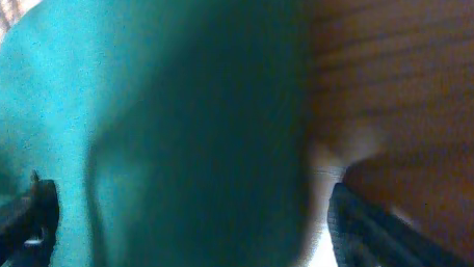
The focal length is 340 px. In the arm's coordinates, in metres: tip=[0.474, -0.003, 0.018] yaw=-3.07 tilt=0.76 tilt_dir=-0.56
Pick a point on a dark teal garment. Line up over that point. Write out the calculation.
Dark teal garment: pixel (137, 101)
Where the gripper would land: (228, 192)
Error right in the image ~ -0.030 m
Error up in the image ~ 0.029 m
Image right, in the arm's axes = (cos(yaw), sin(yaw)) = (cos(-3.07), sin(-3.07)) = (-0.997, -0.072)
Image up, in the arm's axes = (-sin(yaw), cos(yaw)) = (0.072, -0.997)
Move = error right * image right + error up * image up = -0.030 * (-0.997, -0.072) + 0.029 * (0.072, -0.997) = (0.032, -0.027) m
Target = tip + move = (0.474, -0.003) + (0.032, -0.027) = (0.506, -0.030) m
Length of the move = sqrt(0.032**2 + (-0.027)**2) = 0.042 m
Lined up already (within 0.02 m)? 0.042 >= 0.02, so no
